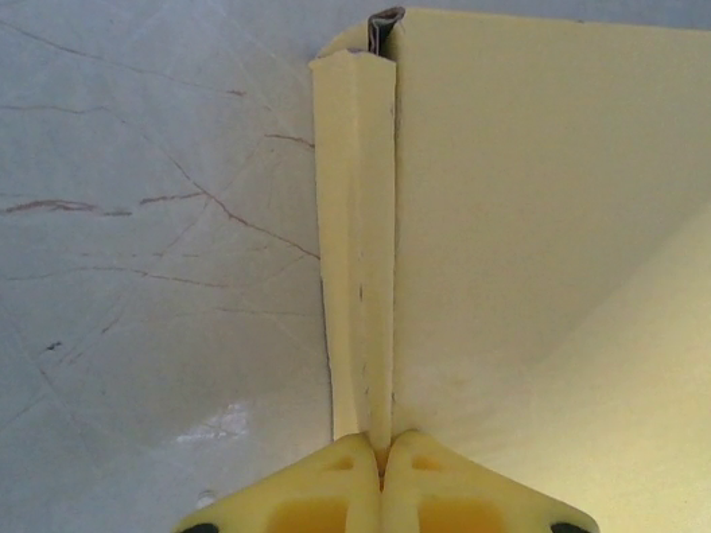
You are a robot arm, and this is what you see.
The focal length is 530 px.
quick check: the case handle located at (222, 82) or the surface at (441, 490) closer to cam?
I can't find the case handle in this picture.
